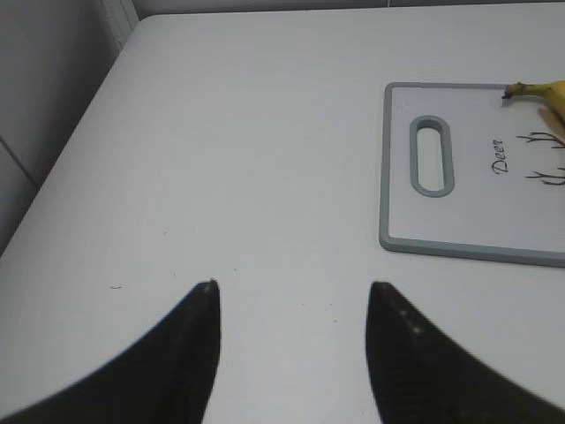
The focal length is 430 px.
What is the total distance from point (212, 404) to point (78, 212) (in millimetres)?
246

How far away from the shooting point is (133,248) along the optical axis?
1.344 ft

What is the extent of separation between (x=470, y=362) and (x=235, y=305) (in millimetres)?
299

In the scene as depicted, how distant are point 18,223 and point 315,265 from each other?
0.332 metres

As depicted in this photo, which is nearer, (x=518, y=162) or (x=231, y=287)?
(x=231, y=287)

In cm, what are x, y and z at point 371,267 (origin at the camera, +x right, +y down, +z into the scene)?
(7.4, 5.8, 37.0)

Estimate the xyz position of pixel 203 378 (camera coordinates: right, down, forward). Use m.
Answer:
(-0.019, 0.042, 0.101)

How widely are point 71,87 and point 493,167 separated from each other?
1.721ft

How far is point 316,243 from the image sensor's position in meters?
0.390

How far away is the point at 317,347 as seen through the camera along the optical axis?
33.2 centimetres

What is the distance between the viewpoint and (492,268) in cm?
35.7

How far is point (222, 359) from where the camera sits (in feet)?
1.101

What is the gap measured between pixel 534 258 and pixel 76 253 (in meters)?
0.405

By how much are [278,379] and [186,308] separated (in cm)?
24.7

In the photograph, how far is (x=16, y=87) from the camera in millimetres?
482

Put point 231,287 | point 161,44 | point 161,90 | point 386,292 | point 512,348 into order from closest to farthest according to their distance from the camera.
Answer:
point 386,292, point 512,348, point 231,287, point 161,90, point 161,44

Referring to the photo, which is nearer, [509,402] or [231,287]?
[509,402]

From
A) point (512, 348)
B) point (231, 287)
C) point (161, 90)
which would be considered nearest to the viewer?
point (512, 348)

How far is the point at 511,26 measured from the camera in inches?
21.97

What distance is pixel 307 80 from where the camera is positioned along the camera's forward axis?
0.539m

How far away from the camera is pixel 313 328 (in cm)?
34.2

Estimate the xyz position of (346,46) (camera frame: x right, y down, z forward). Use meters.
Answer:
(0.082, -0.201, 0.575)

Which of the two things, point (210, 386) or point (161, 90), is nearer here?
point (210, 386)
